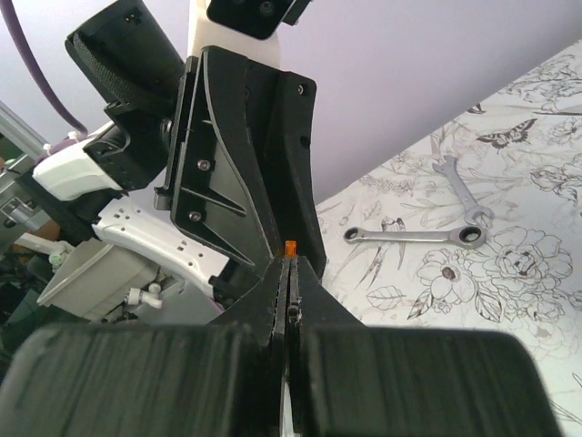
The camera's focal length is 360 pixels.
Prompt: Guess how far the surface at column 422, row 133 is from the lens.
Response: 29.6 inches

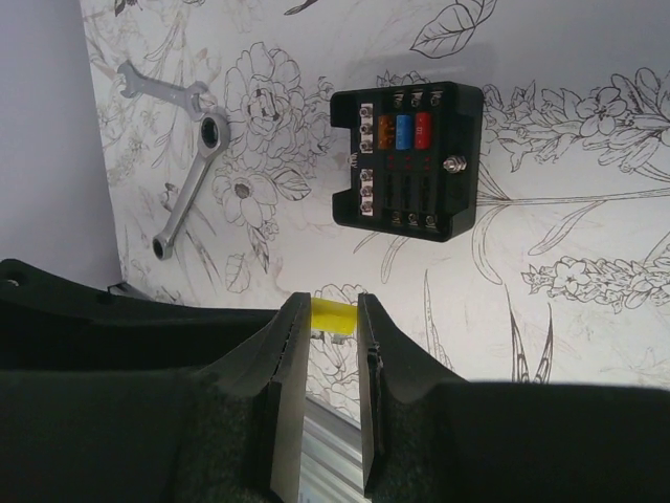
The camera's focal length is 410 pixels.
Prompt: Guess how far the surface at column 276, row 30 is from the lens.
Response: 12.7 inches

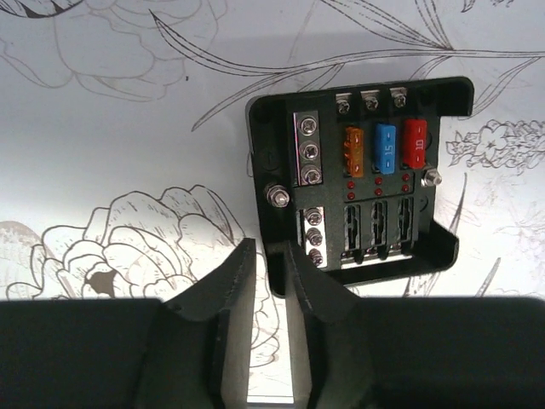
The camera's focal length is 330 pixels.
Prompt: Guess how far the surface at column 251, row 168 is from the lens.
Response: 6.3 inches

